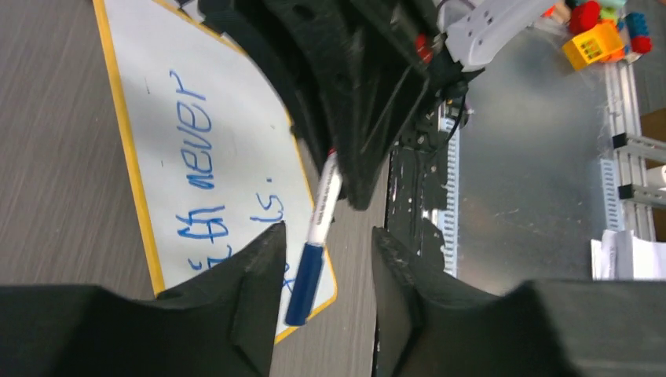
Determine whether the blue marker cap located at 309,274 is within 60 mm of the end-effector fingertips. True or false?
True.
